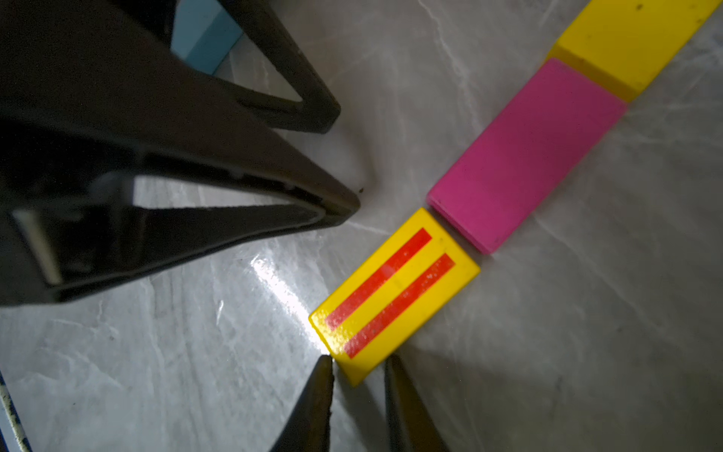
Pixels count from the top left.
Operator: Tell me how much more distant point [272, 405] is than point [653, 180]. Tell me briefly.
Robot: The front-to-back separation from point [653, 180] back to point [272, 405] is 21 millimetres.
Operator: Tell me how much more distant point [232, 392] is than point [494, 202]. Tell me briefly.
Robot: The front-to-back separation from point [494, 202] back to point [232, 392] is 29 millimetres.
Operator: Tell me how much more distant point [427, 34] is than point [427, 278]. Tell me briefly.
Robot: The front-to-back separation from point [427, 278] back to point [427, 34] is 27 millimetres.
Operator: Length of the straight line joining point [494, 202] and point [653, 180]? Tell me briefly.
Robot: A string stretched from point [494, 202] to point [653, 180] would measure 57 millimetres.
Operator: Along the viewing direction, how far away is point [589, 163]? Tell me briefly.
Robot: The distance between the lens and point [589, 163] is 92 millimetres.
Operator: Please determine how far apart point [232, 392] and point [272, 405] are. Tell me briefly.
Robot: The real-world distance between point [232, 392] and point [272, 405] is approximately 21 millimetres.
